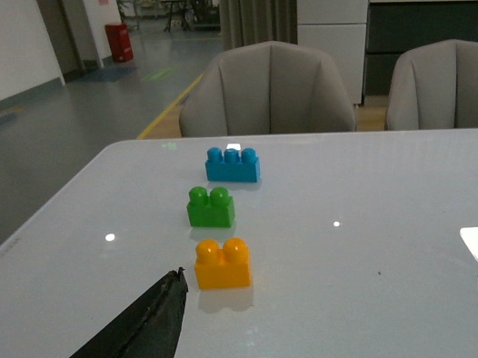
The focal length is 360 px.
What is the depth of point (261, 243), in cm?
52.0
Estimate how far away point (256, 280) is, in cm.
45.7
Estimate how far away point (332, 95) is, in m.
0.98
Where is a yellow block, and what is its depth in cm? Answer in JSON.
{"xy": [224, 266], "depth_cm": 42.5}
